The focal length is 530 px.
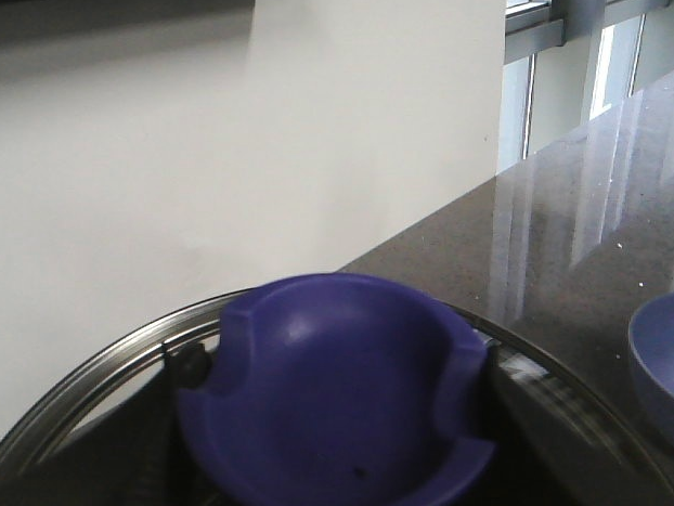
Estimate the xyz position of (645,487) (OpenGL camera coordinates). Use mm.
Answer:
(39, -30, -70)

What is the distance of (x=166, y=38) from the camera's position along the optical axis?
37.8 centimetres

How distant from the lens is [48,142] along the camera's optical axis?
347mm

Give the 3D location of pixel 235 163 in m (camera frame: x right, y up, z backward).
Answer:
(-0.087, 0.077, -0.455)

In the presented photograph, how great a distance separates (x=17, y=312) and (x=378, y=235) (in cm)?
38.3

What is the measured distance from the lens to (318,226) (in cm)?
55.5

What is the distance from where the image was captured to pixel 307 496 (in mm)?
87

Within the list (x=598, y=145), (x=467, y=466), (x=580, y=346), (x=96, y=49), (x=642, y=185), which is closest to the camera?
(x=467, y=466)

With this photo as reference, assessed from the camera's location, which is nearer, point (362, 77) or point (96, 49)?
point (96, 49)

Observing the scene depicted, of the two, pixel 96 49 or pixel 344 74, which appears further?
pixel 344 74

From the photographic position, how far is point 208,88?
0.413m

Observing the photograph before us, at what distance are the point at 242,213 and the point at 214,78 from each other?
4.74 inches

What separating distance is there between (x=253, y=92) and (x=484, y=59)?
0.356m

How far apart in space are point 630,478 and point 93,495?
7.2 centimetres

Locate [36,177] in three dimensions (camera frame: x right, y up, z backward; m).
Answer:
(-0.196, 0.050, -0.349)

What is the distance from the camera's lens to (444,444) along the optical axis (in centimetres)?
9.3

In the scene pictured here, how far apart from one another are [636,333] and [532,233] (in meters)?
0.275

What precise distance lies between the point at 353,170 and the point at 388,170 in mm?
60

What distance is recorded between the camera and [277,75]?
45.5 cm

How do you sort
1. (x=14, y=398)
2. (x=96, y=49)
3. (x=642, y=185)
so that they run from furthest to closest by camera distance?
(x=642, y=185) > (x=14, y=398) > (x=96, y=49)

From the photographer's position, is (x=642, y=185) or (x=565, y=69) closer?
(x=642, y=185)

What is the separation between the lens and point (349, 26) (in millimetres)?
493

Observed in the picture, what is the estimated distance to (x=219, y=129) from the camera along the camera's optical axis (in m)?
0.433
